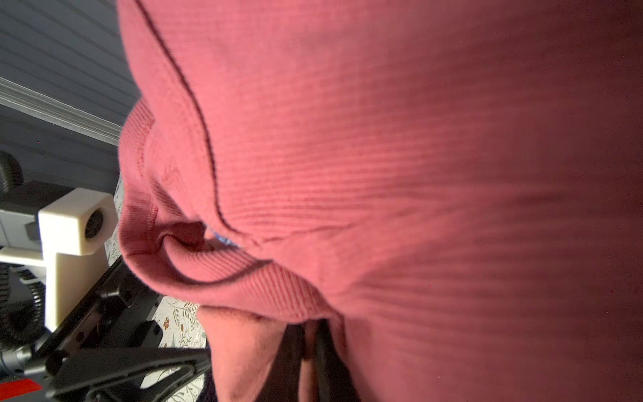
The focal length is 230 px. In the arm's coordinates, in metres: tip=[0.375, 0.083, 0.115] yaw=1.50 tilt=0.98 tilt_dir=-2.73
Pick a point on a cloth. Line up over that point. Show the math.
Cloth: pixel (304, 89)
Going straight down, the gripper lands at: (308, 326)
Offset right in the image ≈ 0.040 m
Offset up in the image ≈ 0.050 m
Image right, in the arm's axes = (cos(yaw), sin(yaw)) = (cos(1.50), sin(1.50)) = (0.071, 0.997)
Image up, in the arm's axes = (-sin(yaw), cos(yaw)) = (-0.997, 0.071)
Move = offset right · image right + offset up · image up = 0.040 · (0.071, 0.997) + 0.050 · (-0.997, 0.071) = (-0.047, 0.043) m
Goal = tip + move = (0.375, 0.083) + (-0.047, 0.043) = (0.328, 0.126) m
Distance to move = √((-0.047)² + 0.043²) = 0.064 m
Lined up before moving (within 0.02 m)? 0.064 ≥ 0.02, so no
